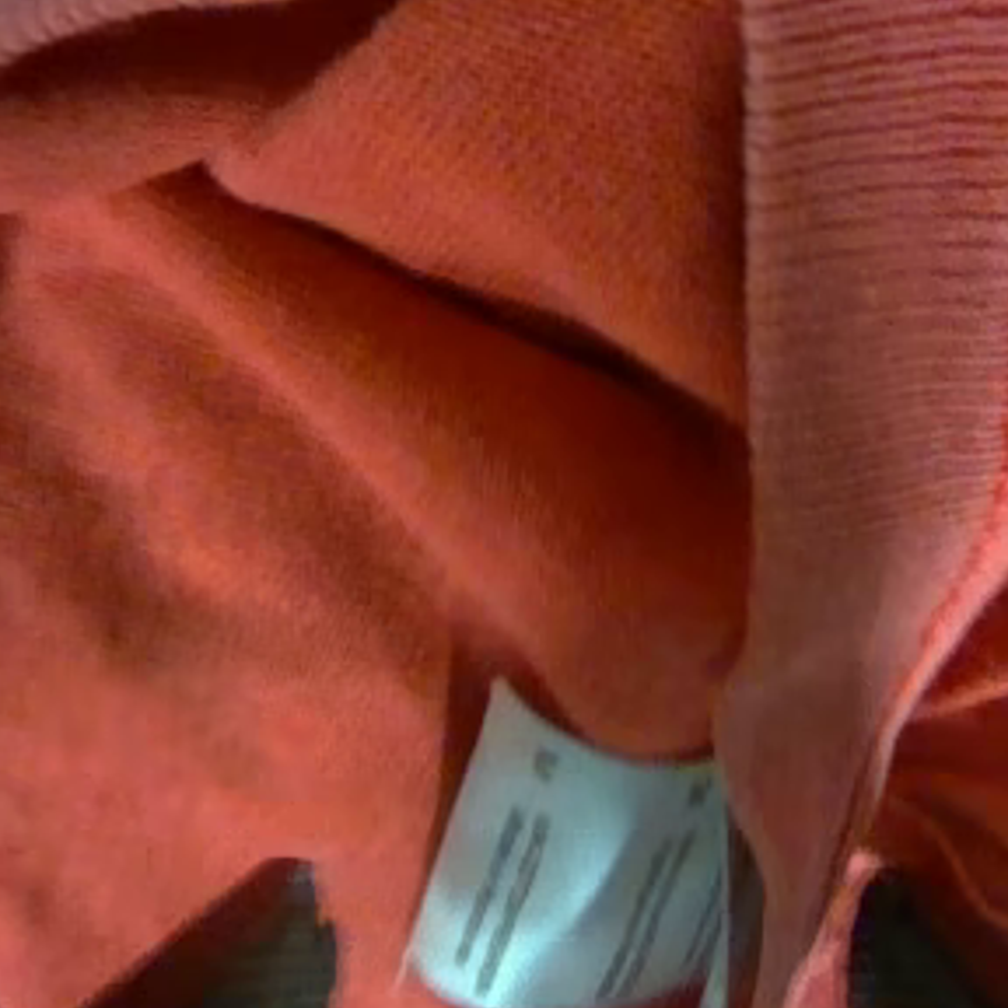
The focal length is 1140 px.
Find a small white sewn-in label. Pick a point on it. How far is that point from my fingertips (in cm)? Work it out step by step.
Where the fingertips would meet: pixel (582, 921), depth ≈ 9.5 cm
Small white sewn-in label: pixel (540, 876), depth ≈ 9.6 cm
Forward = object depth - fingertip depth = 9.6 - 9.5 = 0.1 cm
Right of the fingertips ≈ -0.4 cm
Down from the fingertips ≈ -0.3 cm
Distance = sqrt(forward^2 + right^2 + down^2) = sqrt(0.1^2 + (-0.4)^2 + (-0.3)^2) = 0.5 cm
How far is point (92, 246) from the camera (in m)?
0.088
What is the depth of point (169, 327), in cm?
9.1
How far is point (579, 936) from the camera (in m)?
0.098
